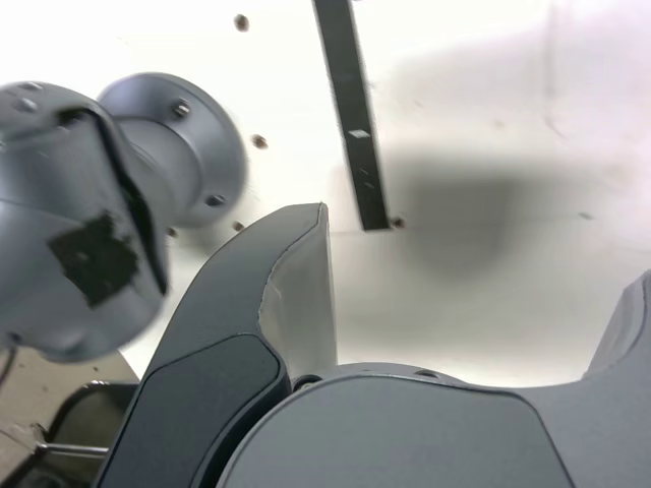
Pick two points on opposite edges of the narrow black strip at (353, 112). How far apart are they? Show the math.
True span ≈ 1.7 cm
Opposite edges: (339, 116), (368, 110)
Span in pixels = √((368 − 339)² + (116 − 110)²) = 30 px
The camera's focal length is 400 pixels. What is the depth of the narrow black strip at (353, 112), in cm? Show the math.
Depth = focal length × true span ÷ span in pixels = 400 × 1.7 ÷ 30 = 22.7 cm
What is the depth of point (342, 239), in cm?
28.0
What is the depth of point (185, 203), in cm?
24.1
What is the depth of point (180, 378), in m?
0.068
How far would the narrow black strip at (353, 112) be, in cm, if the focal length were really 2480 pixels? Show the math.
Depth = focal length × true span ÷ span in pixels = 2480 × 1.7 ÷ 30 = 140.5 cm
